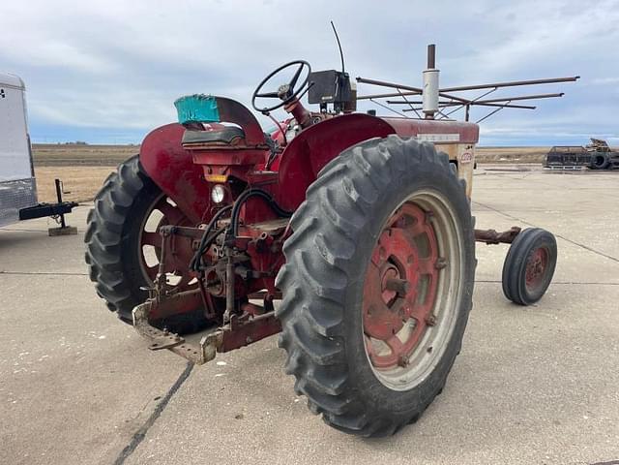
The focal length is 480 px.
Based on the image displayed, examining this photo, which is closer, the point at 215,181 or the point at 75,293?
the point at 215,181

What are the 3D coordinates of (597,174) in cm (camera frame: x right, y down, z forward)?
(1359, -272, 2266)

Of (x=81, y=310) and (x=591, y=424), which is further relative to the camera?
(x=81, y=310)

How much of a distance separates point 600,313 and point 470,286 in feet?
6.74

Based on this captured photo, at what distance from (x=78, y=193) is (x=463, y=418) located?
14.3 metres

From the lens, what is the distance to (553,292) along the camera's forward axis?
4.67 m

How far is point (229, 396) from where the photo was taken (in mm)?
2770

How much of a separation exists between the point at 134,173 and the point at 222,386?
59.5 inches

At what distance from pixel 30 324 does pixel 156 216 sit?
153cm

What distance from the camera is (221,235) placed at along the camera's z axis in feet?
9.02

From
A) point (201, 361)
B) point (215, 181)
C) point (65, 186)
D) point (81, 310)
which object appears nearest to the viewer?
point (201, 361)

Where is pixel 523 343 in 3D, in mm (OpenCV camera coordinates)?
(1536, 794, 3439)

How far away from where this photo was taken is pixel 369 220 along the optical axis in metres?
2.04

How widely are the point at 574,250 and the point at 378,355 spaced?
197 inches

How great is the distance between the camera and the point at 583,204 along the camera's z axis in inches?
444

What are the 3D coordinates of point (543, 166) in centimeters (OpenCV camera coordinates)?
(1444, -409, 2964)

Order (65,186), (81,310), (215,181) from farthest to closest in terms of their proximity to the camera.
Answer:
1. (65,186)
2. (81,310)
3. (215,181)

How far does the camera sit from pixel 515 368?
3039mm

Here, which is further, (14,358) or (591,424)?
(14,358)

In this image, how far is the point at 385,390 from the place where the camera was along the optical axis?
2.19m

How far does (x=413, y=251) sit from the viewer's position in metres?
2.65

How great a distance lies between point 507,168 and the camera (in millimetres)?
29922

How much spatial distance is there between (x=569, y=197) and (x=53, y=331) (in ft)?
42.8
